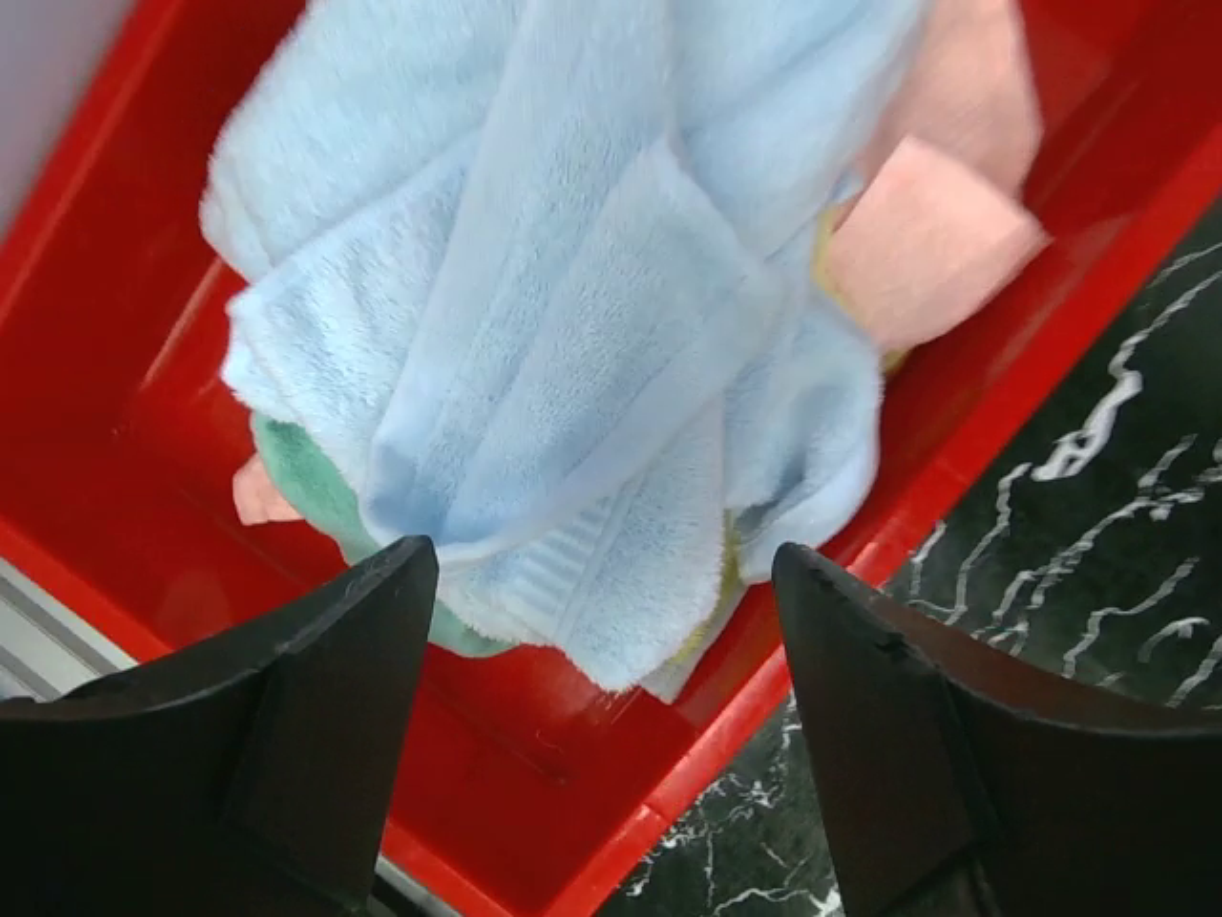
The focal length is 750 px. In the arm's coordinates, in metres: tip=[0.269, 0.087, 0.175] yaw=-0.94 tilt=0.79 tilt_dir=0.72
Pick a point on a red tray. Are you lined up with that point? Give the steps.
Red tray: at (115, 440)
Where the gripper would land if lowered vertically: (627, 513)
Gap right in the picture: about -0.227 m
Gap up in the picture: about 0.013 m
Picture right, in the arm's axes = (cos(yaw), sin(yaw)) = (cos(-0.94), sin(-0.94)) = (0.590, -0.808)
Picture up, in the arm's axes = (-sin(yaw), cos(yaw)) = (0.808, 0.590)
Move = gap right * picture right + gap up * picture up = -0.227 * (0.590, -0.808) + 0.013 * (0.808, 0.590) = (-0.123, 0.191) m
New position = tip + move = (0.269, 0.087) + (-0.123, 0.191) = (0.146, 0.278) m
Length of the move = sqrt((-0.123)^2 + 0.191^2) = 0.227 m
Lined up (within 0.02 m)? 0.227 >= 0.02, so no
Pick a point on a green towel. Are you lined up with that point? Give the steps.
Green towel: at (306, 476)
Where the gripper would land if lowered vertically: (627, 513)
Gap right in the picture: about -0.117 m
Gap up in the picture: about 0.004 m
Picture right, in the arm's axes = (cos(yaw), sin(yaw)) = (cos(-0.94), sin(-0.94)) = (0.590, -0.808)
Picture up, in the arm's axes = (-sin(yaw), cos(yaw)) = (0.808, 0.590)
Move = gap right * picture right + gap up * picture up = -0.117 * (0.590, -0.808) + 0.004 * (0.808, 0.590) = (-0.066, 0.097) m
New position = tip + move = (0.269, 0.087) + (-0.066, 0.097) = (0.203, 0.184) m
Length of the move = sqrt((-0.066)^2 + 0.097^2) = 0.117 m
Lined up (within 0.02 m)? 0.117 >= 0.02, so no
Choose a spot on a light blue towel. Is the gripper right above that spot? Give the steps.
Light blue towel: at (556, 325)
Where the gripper would land if lowered vertically: (627, 513)
Gap right in the picture: about -0.017 m
Gap up in the picture: about 0.051 m
Picture right, in the arm's axes = (cos(yaw), sin(yaw)) = (cos(-0.94), sin(-0.94)) = (0.590, -0.808)
Picture up, in the arm's axes = (-sin(yaw), cos(yaw)) = (0.808, 0.590)
Move = gap right * picture right + gap up * picture up = -0.017 * (0.590, -0.808) + 0.051 * (0.808, 0.590) = (0.031, 0.044) m
New position = tip + move = (0.269, 0.087) + (0.031, 0.044) = (0.300, 0.131) m
Length of the move = sqrt(0.031^2 + 0.044^2) = 0.054 m
Lined up (within 0.02 m)? 0.054 >= 0.02, so no
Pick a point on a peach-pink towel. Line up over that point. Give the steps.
Peach-pink towel: at (936, 230)
Where the gripper would land if lowered vertically: (627, 513)
Gap right in the picture: about 0.095 m
Gap up in the picture: about 0.088 m
Picture right, in the arm's axes = (cos(yaw), sin(yaw)) = (cos(-0.94), sin(-0.94)) = (0.590, -0.808)
Picture up, in the arm's axes = (-sin(yaw), cos(yaw)) = (0.808, 0.590)
Move = gap right * picture right + gap up * picture up = 0.095 * (0.590, -0.808) + 0.088 * (0.808, 0.590) = (0.127, -0.025) m
New position = tip + move = (0.269, 0.087) + (0.127, -0.025) = (0.396, 0.062) m
Length of the move = sqrt(0.127^2 + (-0.025)^2) = 0.129 m
Lined up already (within 0.02 m)? 0.129 >= 0.02, so no
